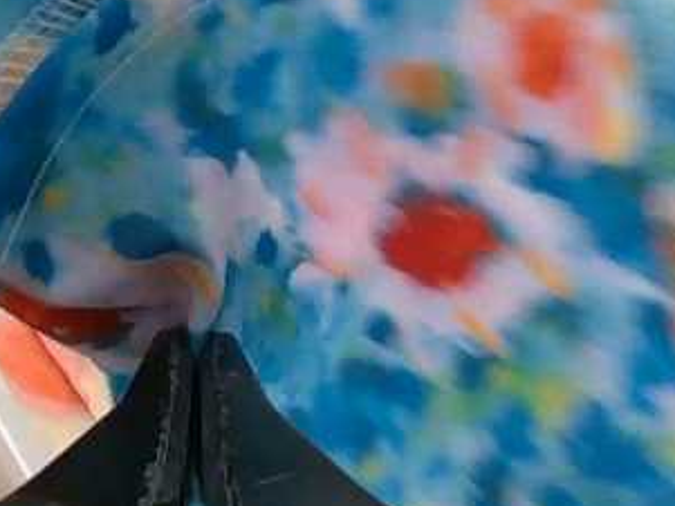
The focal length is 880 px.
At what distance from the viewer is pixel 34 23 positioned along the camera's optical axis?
0.524 ft

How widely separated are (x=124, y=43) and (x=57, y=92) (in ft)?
0.057

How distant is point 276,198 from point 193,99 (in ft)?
0.088

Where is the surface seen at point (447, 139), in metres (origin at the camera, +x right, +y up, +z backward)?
(0.022, 0.023, -0.185)

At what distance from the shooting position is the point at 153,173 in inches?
6.75

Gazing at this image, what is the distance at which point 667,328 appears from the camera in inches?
7.74

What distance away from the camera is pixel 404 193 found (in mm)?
184

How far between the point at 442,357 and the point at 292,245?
0.133 feet

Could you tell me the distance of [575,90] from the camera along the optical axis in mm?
187

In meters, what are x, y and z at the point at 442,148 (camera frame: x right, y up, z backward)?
(0.021, 0.022, -0.185)

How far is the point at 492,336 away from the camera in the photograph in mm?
190

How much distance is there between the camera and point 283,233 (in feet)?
0.590

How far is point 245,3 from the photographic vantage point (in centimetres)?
17.6

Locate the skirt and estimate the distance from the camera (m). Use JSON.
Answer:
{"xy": [481, 153], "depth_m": 0.187}
